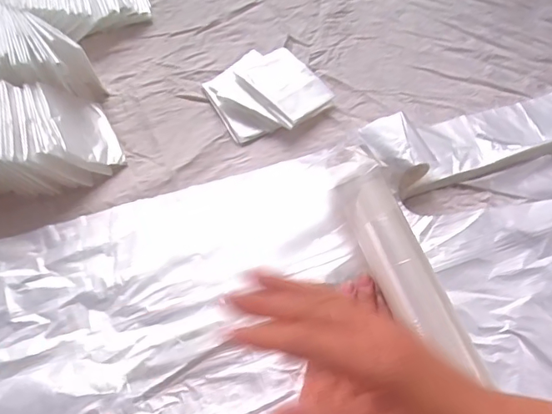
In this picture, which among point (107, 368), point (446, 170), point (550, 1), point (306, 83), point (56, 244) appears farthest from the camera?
point (550, 1)

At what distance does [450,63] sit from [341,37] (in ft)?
0.393

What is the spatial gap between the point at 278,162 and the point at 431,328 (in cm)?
19.4

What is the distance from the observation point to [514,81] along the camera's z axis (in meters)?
0.502

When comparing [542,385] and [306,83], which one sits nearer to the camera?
[542,385]

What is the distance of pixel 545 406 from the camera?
225mm

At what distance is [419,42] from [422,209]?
228 mm

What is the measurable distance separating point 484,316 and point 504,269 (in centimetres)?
4.5

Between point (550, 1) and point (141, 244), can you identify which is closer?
point (141, 244)

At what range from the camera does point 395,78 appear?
1.656 ft

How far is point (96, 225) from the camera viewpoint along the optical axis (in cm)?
38.9

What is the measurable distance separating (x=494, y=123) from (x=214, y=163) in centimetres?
26.5

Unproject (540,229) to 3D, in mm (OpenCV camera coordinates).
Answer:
(213, 18, 392)

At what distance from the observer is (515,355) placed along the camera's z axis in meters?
0.339

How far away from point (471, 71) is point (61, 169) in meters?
0.413

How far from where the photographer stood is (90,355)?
1.086ft

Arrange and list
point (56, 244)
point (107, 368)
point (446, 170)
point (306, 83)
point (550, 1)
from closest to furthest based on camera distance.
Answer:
point (107, 368) < point (56, 244) < point (446, 170) < point (306, 83) < point (550, 1)

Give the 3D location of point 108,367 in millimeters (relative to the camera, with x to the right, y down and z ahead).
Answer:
(-112, 108, 326)

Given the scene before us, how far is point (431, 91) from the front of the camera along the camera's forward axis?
19.50 inches

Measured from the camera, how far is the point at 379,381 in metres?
0.213

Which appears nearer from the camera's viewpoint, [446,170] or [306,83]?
[446,170]

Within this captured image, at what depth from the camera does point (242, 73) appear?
474 mm

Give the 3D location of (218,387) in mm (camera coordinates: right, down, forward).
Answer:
(-39, 121, 327)
